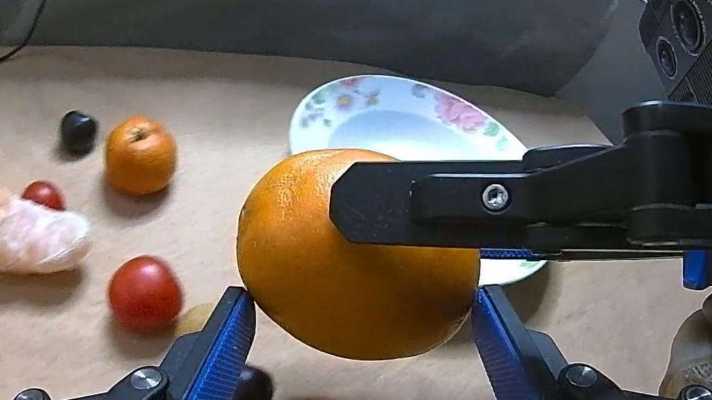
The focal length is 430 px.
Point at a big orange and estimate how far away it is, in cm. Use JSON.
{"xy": [352, 254], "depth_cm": 10.3}
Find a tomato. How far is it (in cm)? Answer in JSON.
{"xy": [143, 294], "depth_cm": 15.0}
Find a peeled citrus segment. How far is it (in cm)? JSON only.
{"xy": [7, 225], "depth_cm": 13.9}
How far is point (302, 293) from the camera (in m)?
0.106
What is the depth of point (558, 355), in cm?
8.3
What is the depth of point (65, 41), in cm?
26.1
